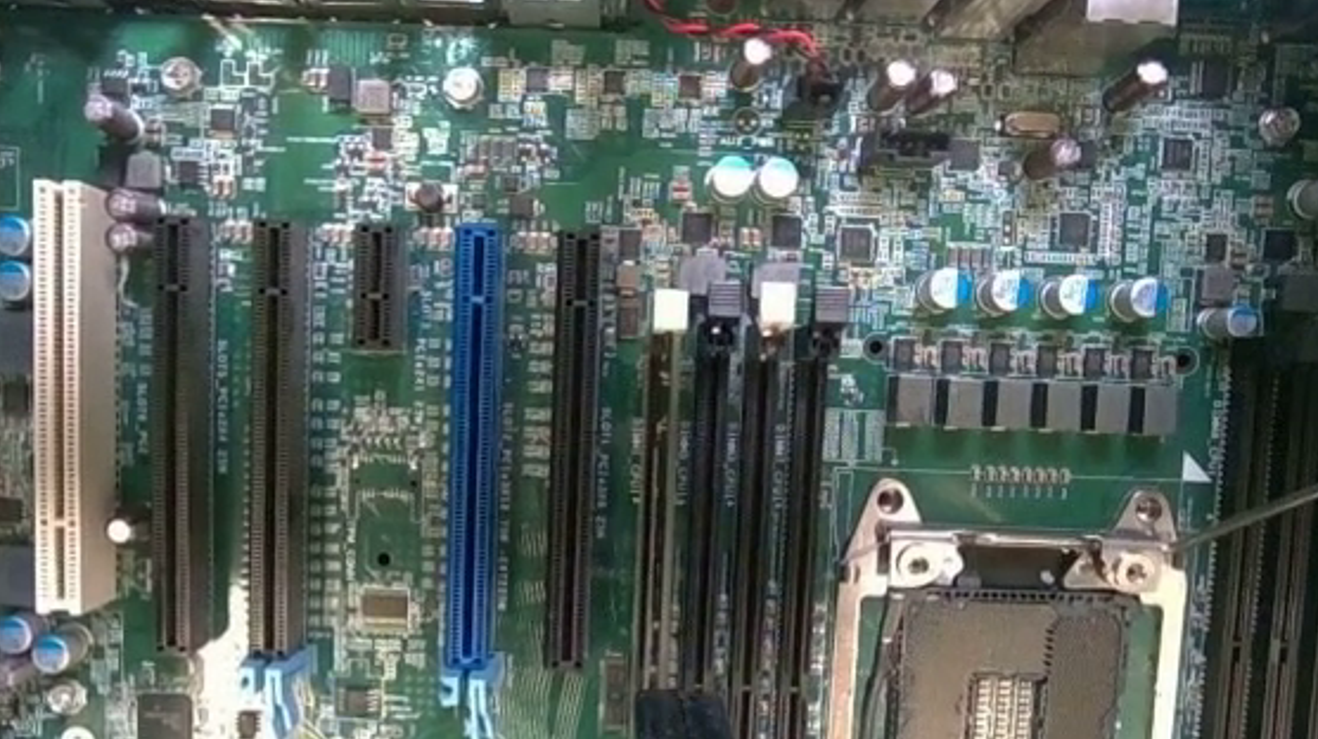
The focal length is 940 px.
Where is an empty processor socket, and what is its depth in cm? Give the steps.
Pixel: (1006, 699)
Edges: (829, 665), (1177, 685)
Apparent span = sqrt((1177 - 829)^2 + (685 - 665)^2) = 349 px
Physical span ≈ 7.7 cm
Distance from the camera = focal length * physical span / apparent span = 940 * 7.7 / 349 = 20.7 cm
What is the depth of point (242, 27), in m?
0.19
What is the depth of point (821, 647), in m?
0.20
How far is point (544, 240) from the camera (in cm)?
19.2
